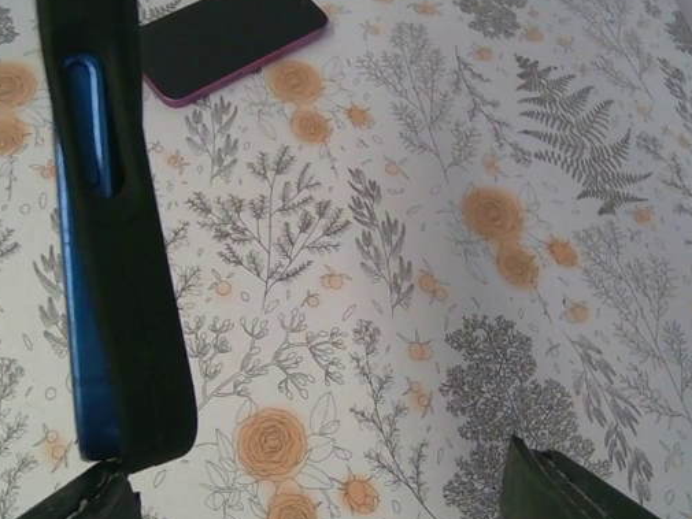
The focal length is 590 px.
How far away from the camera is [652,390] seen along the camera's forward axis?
0.39m

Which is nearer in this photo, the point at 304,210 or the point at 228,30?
the point at 304,210

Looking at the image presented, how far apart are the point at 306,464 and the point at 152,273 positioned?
10.22 inches

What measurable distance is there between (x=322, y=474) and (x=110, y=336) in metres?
0.26

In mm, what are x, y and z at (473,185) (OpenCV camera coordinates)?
(91, -53, 429)

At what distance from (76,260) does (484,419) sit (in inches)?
12.29

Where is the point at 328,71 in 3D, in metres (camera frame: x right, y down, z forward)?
(-0.014, -0.141, 0.447)

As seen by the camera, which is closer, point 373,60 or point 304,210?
point 304,210

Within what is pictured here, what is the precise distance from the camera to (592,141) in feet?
1.55

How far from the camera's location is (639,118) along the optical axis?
1.631 ft

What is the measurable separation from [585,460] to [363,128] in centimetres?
26.5

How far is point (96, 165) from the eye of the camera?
8.1 cm

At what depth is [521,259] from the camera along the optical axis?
41.0 cm

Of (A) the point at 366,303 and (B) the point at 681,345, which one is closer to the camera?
(A) the point at 366,303

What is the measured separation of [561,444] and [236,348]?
0.669 ft

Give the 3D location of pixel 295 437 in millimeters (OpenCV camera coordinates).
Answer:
(-29, 100, 325)

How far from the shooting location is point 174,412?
8.7cm

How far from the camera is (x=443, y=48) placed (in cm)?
48.4

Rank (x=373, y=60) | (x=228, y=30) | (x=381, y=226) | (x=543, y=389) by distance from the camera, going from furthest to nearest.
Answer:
(x=373, y=60), (x=228, y=30), (x=381, y=226), (x=543, y=389)

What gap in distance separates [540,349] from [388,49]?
10.13 inches

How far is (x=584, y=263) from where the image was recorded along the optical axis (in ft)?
1.38

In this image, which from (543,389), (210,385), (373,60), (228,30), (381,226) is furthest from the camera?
(373,60)

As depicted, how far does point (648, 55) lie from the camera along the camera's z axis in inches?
21.11
